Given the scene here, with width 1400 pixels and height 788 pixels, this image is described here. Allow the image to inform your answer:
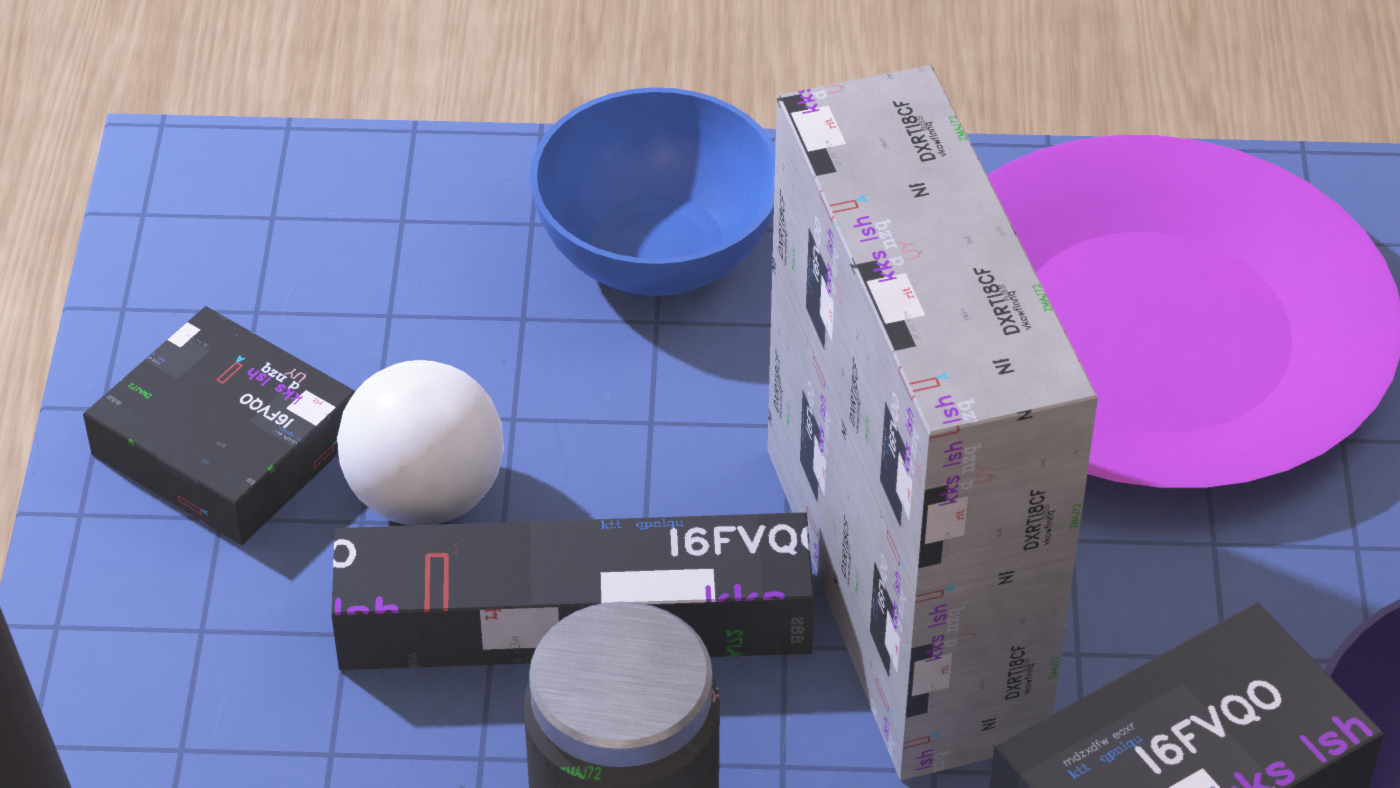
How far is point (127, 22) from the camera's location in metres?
2.710

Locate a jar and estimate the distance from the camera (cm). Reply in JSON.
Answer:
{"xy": [622, 702], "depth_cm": 111.4}

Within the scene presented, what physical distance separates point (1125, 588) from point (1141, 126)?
1.396 m

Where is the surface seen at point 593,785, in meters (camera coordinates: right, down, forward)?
(-0.037, 0.137, 1.118)

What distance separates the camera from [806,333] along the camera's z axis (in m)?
1.209

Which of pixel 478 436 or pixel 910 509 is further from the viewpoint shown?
pixel 478 436

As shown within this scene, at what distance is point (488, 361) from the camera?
1.358 meters

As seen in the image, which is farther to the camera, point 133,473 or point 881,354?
point 133,473

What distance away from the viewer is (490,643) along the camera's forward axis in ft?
4.066

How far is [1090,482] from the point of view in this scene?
131.4 centimetres

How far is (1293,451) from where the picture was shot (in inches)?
51.20

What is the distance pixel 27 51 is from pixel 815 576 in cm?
157.5

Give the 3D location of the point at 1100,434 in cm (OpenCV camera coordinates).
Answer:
(16.6, 1.7, 132.0)

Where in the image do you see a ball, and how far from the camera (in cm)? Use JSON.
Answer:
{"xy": [420, 443], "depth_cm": 125.0}

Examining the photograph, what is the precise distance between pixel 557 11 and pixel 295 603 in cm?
150.7

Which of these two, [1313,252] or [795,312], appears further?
[1313,252]

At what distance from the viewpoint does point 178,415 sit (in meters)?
1.301

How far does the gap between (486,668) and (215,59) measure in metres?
1.517

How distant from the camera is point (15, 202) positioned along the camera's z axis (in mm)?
2565
